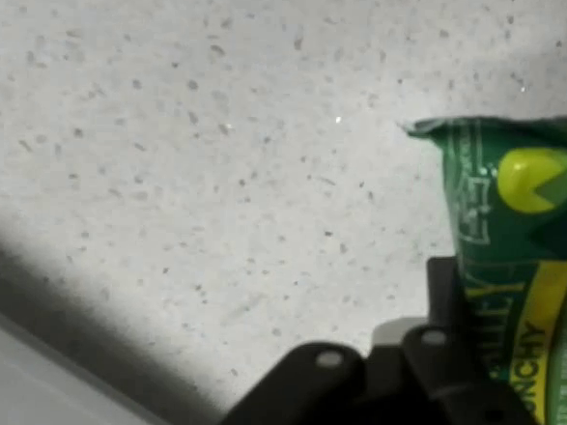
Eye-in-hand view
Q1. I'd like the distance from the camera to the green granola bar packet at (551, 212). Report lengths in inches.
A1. 4.9

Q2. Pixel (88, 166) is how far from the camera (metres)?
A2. 0.213

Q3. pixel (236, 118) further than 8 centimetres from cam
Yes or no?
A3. yes

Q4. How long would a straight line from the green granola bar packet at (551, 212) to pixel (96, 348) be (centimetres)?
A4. 17.1

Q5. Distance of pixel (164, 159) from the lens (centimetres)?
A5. 21.2

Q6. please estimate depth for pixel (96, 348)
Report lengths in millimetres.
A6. 247

